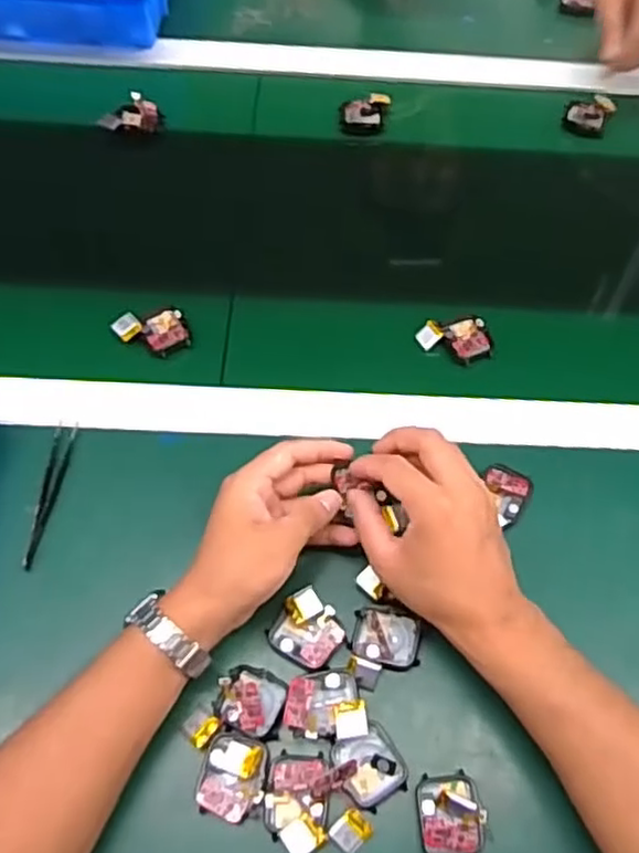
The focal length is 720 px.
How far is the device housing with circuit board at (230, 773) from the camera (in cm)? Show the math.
Edges: (243, 736), (220, 819)
Physical span across the line of sight ≈ 5.2 cm
Apparent span = √((243 − 220)² + (819 − 736)²) = 86 px
Distance from the camera = focal length × physical span ÷ apparent span = 720 × 5.2 ÷ 86 = 43.5 cm
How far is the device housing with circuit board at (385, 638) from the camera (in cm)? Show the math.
Edges: (350, 638), (420, 638)
Physical span across the line of sight ≈ 4.7 cm
Apparent span = 420 − 350 = 70 px
Distance from the camera = focal length × physical span ÷ apparent span = 720 × 4.7 ÷ 70 = 48.3 cm
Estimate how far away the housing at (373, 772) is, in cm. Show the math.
Edges: (338, 741), (379, 804)
Physical span across the line of sight ≈ 4.7 cm
Apparent span = √((379 − 338)² + (804 − 741)²) = 75 px
Distance from the camera = focal length × physical span ÷ apparent span = 720 × 4.7 ÷ 75 = 45.1 cm
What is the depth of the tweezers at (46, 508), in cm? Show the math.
Edges: (69, 426), (26, 571)
Physical span across the line of sight ≈ 11.1 cm
Apparent span = √((69 − 26)² + (571 − 426)²) = 151 px
Distance from the camera = focal length × physical span ÷ apparent span = 720 × 11.1 ÷ 151 = 52.9 cm
